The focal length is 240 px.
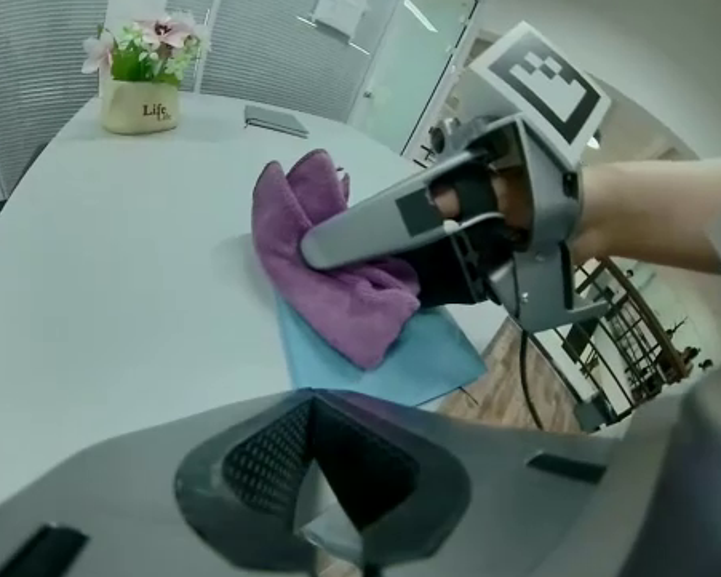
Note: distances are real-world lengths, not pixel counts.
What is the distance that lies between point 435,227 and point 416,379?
9.7 cm

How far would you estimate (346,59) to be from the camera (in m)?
1.205

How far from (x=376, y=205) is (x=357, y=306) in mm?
57

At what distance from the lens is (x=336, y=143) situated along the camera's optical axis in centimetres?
59.0

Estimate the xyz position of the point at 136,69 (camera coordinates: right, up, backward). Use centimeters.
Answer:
(-28.8, 29.9, -15.8)

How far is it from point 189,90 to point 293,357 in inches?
59.72

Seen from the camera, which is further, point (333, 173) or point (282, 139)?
point (282, 139)

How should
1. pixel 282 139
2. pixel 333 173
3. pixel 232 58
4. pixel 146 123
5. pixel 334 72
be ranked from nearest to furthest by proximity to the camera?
pixel 333 173 < pixel 146 123 < pixel 282 139 < pixel 232 58 < pixel 334 72

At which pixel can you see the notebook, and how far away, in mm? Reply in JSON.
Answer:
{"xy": [400, 355], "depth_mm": 162}

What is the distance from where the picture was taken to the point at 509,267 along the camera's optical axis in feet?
0.421

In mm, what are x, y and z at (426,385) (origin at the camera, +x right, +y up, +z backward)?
(44, -64, -156)

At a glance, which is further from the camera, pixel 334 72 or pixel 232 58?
pixel 334 72

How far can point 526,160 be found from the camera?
92mm

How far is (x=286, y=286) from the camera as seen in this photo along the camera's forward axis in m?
0.140

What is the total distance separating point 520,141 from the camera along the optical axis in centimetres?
9.1

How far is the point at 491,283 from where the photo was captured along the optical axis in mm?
133

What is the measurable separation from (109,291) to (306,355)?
0.399 feet

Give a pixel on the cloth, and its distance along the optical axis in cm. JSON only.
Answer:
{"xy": [334, 306], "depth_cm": 13.8}

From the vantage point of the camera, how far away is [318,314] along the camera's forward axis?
0.451ft
